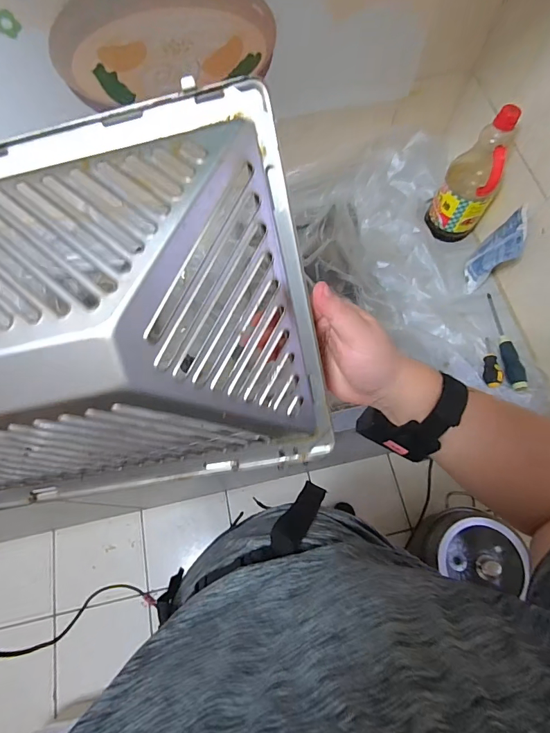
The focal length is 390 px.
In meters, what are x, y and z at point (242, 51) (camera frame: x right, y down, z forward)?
(-0.054, -0.524, 0.656)

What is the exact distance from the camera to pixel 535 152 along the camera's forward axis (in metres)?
0.670

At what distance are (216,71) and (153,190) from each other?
0.568 meters

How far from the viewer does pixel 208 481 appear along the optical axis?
140.1 cm

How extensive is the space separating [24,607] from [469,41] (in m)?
1.841

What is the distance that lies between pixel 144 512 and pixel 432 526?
0.961 metres

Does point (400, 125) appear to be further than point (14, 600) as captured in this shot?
No

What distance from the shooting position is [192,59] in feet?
2.136

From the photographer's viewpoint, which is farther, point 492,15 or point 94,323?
point 492,15

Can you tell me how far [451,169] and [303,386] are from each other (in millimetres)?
694

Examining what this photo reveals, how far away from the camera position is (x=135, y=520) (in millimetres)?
1383

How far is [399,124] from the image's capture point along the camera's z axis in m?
0.837

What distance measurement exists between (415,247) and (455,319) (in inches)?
6.59

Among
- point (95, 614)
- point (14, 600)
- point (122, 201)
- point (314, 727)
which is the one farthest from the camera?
point (95, 614)

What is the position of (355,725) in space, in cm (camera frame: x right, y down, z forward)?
(4.2, 18.9, 20.8)

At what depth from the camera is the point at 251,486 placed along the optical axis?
1415mm

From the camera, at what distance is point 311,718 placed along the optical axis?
0.220 metres

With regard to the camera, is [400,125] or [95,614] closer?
[400,125]

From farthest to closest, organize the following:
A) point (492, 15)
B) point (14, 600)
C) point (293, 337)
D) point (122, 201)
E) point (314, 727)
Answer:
point (14, 600) > point (492, 15) > point (293, 337) > point (122, 201) > point (314, 727)

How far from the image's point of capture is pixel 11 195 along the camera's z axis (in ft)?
0.901

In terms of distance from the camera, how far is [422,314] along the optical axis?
72.5 centimetres

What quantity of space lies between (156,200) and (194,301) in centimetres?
6.8

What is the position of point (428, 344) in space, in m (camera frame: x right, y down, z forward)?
(0.262, -0.037, 0.673)
